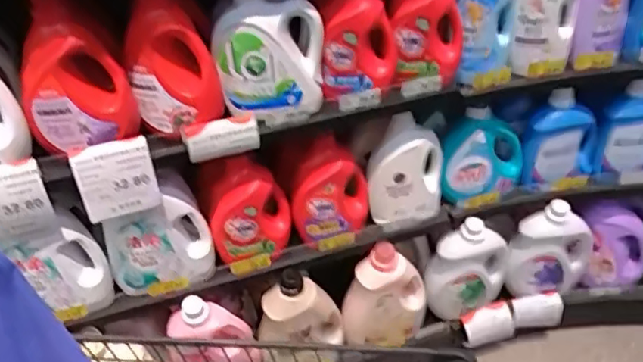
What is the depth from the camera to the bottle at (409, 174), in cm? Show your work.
Edges: (404, 111), (404, 219)
Physical size across the view ~ 25.9 cm
Size in the image = 219 - 111 = 108 px
Focal length ~ 590 px
Depth = focal length * physical size / size in the image = 590 * 25.9 / 108 = 141.5 cm
